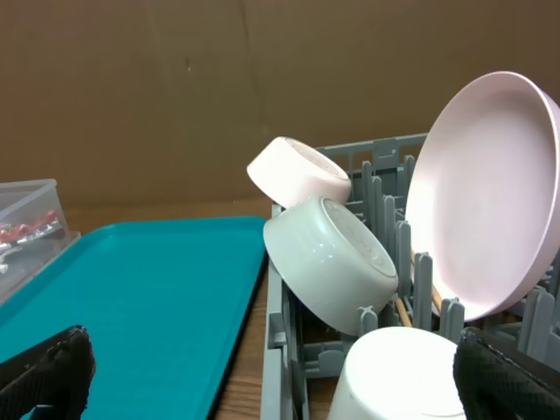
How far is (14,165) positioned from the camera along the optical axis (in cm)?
74.2

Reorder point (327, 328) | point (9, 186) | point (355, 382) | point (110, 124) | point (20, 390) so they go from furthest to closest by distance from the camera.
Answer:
point (110, 124) → point (9, 186) → point (327, 328) → point (355, 382) → point (20, 390)

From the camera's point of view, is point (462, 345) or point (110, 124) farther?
point (110, 124)

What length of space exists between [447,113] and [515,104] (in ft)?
0.240

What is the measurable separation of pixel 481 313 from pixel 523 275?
44 millimetres

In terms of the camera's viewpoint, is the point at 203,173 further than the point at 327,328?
Yes

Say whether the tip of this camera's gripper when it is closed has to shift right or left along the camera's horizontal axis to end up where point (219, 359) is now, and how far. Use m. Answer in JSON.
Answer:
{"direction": "left", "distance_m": 0.051}

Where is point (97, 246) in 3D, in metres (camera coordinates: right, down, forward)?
(-0.280, 0.056, 0.573)

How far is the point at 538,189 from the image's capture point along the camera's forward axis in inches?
9.32

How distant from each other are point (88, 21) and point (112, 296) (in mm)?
433

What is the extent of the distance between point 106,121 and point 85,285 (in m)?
0.311

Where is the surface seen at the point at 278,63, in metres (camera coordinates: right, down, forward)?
(-0.003, -0.217, 0.559)

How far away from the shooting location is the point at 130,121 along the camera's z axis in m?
0.646

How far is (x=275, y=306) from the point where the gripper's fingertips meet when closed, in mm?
141

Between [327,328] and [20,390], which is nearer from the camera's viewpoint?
[20,390]

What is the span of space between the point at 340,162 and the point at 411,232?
7.52 inches

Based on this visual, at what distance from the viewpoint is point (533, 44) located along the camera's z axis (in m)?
0.493

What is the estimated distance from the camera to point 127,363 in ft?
1.135

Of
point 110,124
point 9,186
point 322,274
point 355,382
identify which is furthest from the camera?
point 110,124

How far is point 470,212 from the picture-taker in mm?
306

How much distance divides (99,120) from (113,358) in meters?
0.454

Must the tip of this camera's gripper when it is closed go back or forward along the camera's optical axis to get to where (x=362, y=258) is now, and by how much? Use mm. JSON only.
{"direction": "forward", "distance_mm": 165}

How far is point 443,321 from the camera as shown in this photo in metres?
0.241

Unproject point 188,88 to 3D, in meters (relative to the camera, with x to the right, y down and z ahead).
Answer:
(-0.146, -0.195, 0.600)

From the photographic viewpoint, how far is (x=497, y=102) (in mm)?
280

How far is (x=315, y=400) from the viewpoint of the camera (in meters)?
0.289

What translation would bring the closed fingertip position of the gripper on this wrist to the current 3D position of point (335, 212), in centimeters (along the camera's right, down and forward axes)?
(4.5, -3.2, 19.8)
